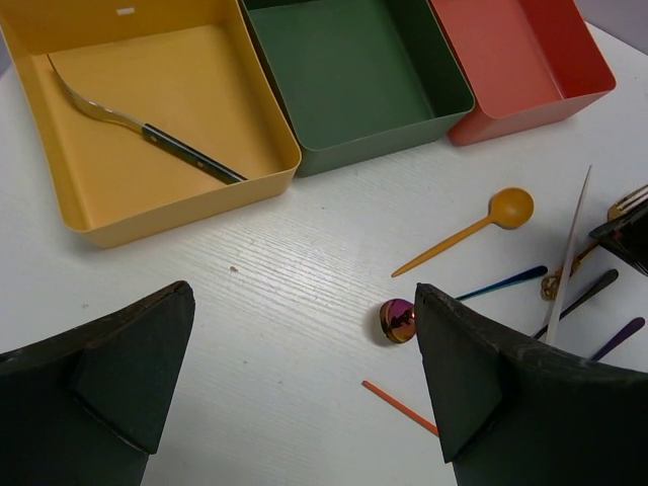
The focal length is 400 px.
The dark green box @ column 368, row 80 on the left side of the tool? No.
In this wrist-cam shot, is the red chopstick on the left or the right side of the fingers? right
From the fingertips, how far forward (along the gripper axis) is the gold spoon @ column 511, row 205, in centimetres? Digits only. 21.8
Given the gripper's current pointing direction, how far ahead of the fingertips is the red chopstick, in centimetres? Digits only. 1.9
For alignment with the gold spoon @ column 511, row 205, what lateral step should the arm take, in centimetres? right by 21.0
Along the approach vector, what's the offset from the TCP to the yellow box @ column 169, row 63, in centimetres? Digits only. 29.4
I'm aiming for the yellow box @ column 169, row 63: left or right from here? left
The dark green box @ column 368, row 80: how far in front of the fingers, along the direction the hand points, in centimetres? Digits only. 32.5
